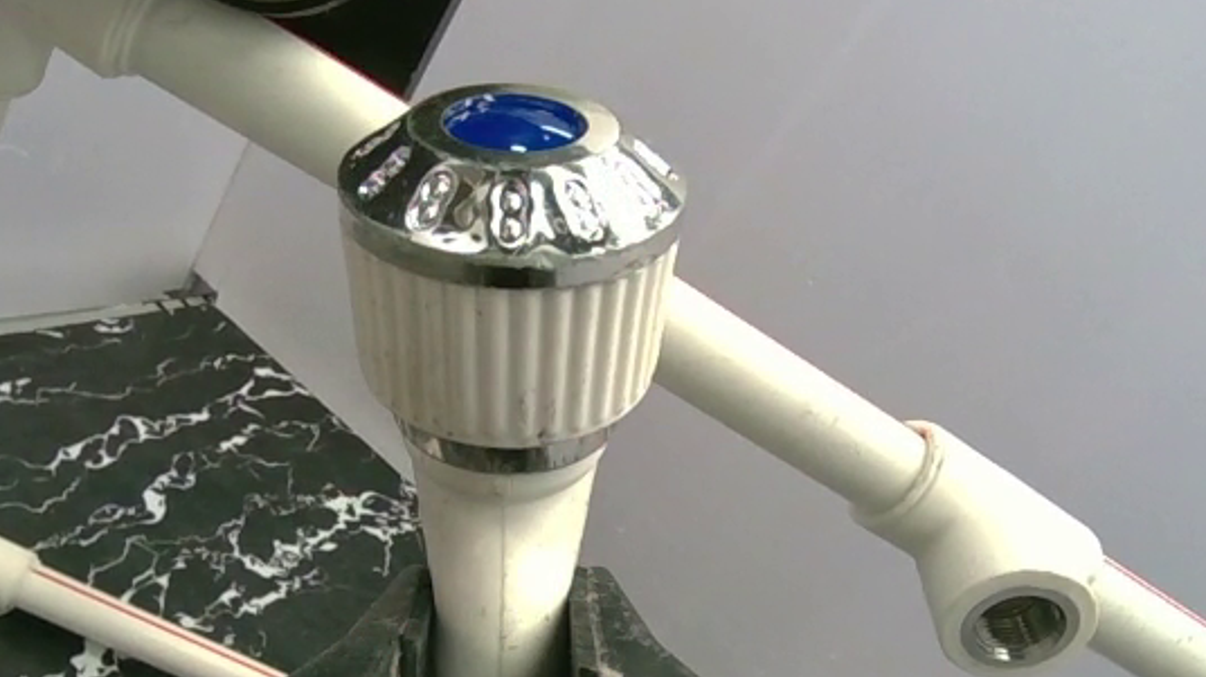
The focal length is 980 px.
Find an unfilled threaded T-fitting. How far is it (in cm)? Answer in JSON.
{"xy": [1011, 621], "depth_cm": 24.9}
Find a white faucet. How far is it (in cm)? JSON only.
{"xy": [511, 327], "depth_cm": 9.5}
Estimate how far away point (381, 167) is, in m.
0.097
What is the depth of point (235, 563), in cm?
64.9
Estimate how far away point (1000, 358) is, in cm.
65.9
